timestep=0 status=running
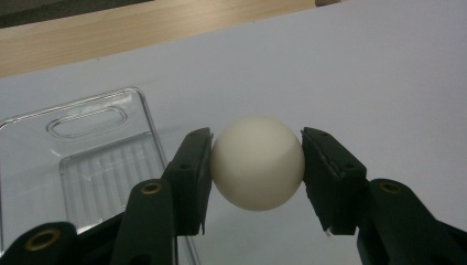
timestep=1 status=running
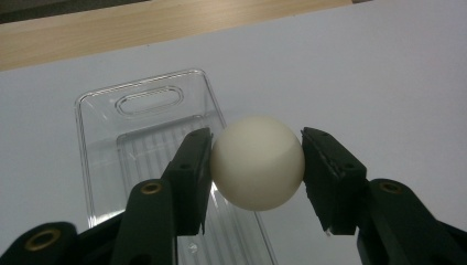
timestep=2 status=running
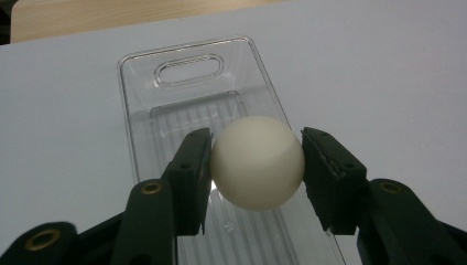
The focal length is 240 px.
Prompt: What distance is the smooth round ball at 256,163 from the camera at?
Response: About 3.4 in

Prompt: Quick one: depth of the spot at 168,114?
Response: About 9.2 in

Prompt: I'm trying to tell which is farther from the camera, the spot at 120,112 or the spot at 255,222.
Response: The spot at 120,112

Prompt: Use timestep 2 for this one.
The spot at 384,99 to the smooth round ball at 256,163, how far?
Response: About 9.3 in

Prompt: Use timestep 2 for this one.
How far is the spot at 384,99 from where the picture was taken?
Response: About 10.1 in

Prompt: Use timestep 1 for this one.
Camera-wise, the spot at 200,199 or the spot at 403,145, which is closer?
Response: The spot at 200,199

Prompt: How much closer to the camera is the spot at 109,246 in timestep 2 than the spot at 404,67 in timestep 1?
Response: 9.7 in

